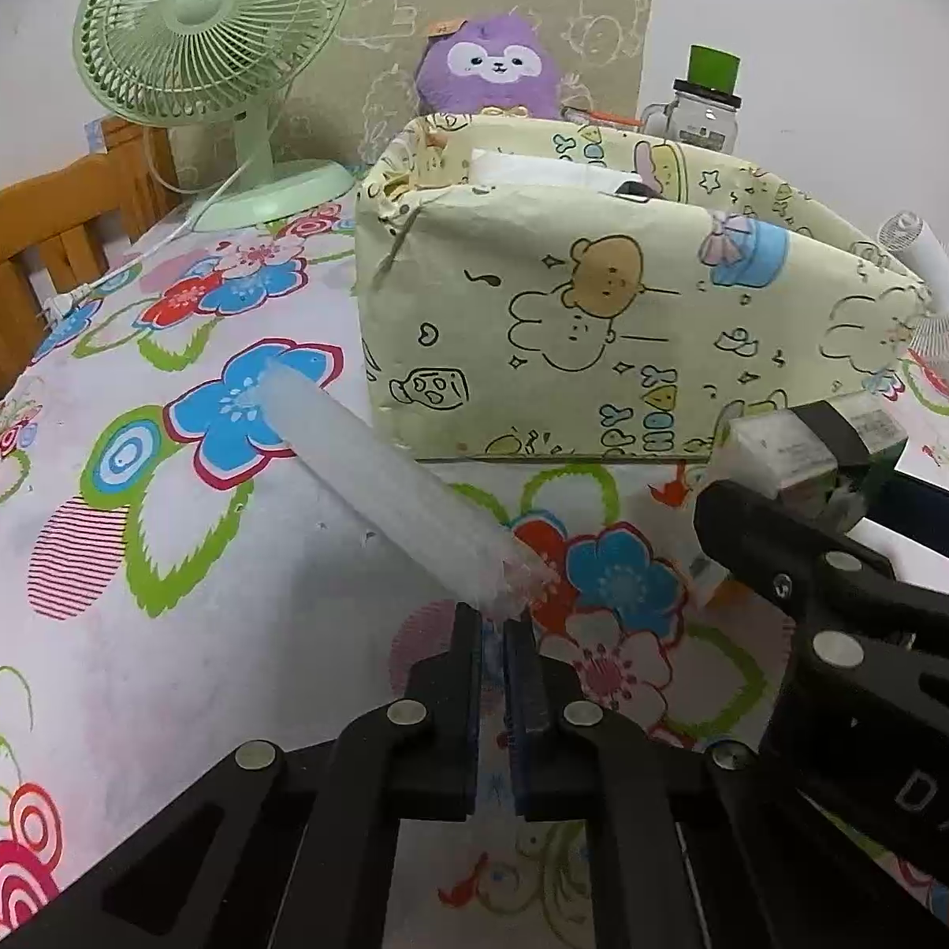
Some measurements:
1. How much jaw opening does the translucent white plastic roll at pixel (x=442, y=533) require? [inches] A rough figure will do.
1 inch.
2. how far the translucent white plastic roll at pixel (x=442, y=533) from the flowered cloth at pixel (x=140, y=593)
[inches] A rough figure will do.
4 inches.
